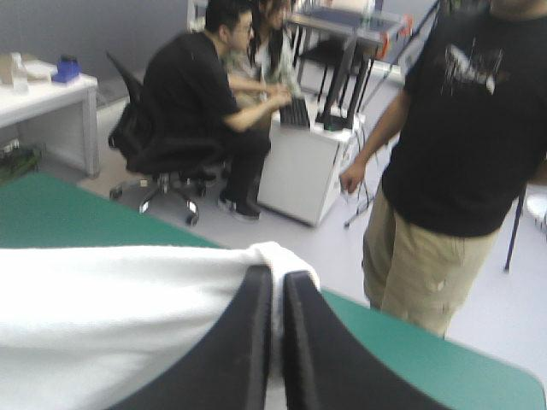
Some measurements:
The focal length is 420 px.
Given the point at x=266, y=158 and the point at x=109, y=202, the farther one from the lens is the point at x=266, y=158.
Between the point at x=437, y=344 and the point at x=287, y=155, the one lying at greater depth is the point at x=287, y=155.
The camera sees the point at x=61, y=184 at a depth of 1.05 metres.
The distance from the camera to the point at x=77, y=172 comes out to 2.56 metres.
Looking through the camera, the point at x=167, y=219 is about 2.29 metres away.
